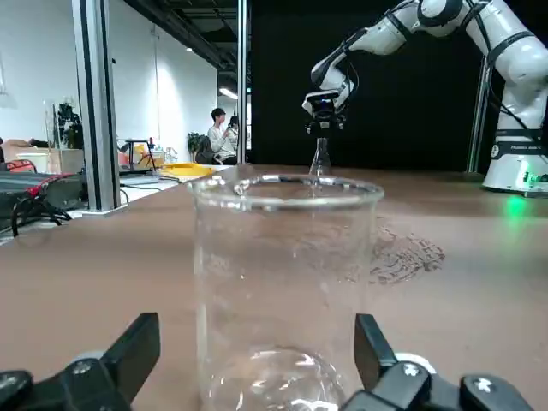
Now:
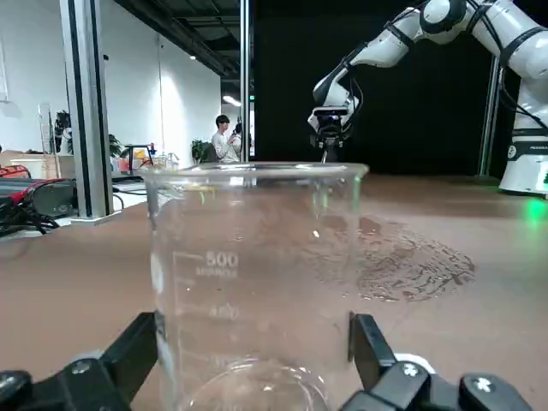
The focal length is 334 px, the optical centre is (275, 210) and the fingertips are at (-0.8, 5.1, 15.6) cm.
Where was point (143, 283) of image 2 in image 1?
[156, 273]
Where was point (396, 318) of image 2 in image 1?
[371, 299]
